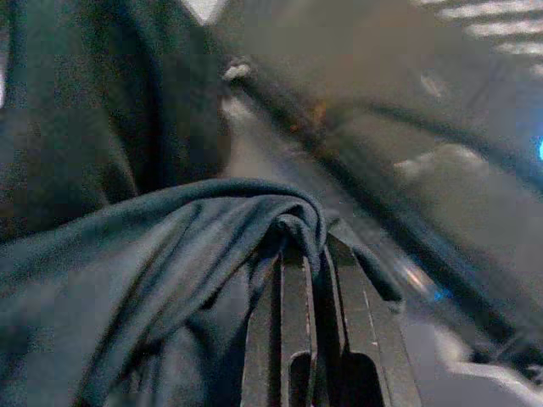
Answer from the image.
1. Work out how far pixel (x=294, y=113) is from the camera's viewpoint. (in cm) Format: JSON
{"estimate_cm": 28.0}
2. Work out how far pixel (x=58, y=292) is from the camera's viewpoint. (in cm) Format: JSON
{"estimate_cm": 9.0}
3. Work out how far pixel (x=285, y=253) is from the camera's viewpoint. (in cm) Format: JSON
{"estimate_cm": 9.2}
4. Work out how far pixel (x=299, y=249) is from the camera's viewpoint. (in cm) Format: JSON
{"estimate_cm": 9.4}
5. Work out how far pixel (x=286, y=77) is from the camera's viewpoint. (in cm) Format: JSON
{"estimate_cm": 29.0}
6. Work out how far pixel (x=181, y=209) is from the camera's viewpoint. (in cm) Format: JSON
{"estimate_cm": 10.7}
